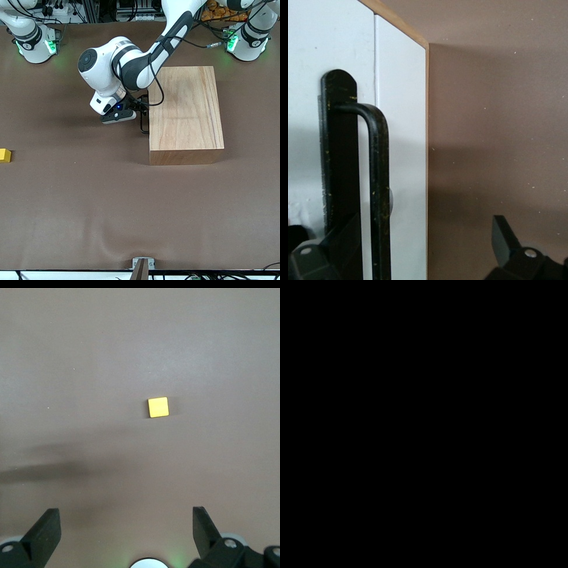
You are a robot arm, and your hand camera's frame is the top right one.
If I drew a straight line from the thin black handle located at <378, 192> to the drawer located at <305, 104>, how long would it be?
approx 65 mm

If I drew a straight line from the surface at <291, 102> to the surface at <428, 60>, how long would it be?
approx 200 mm

If I drew a straight line from the surface at <413, 268> to the surface at <507, 168>, how long would it be?
approx 163 mm

If I drew a straight line from the surface at <380, 240> to the surface at <299, 10>, how long would it be?
approx 138 mm

Need the camera-distance difference: the surface at <413, 268> minus the surface at <380, 240>.
Depth difference is 126 mm.

Check if the drawer located at <305, 104> is closer to camera than the surface at <428, 60>.
Yes.

